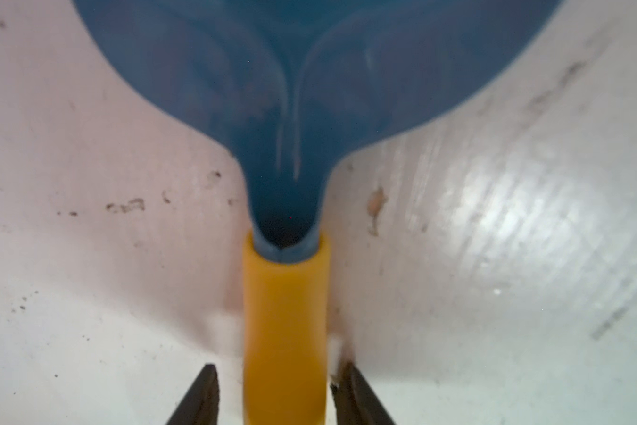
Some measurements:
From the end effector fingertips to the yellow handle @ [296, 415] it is 1.9cm.
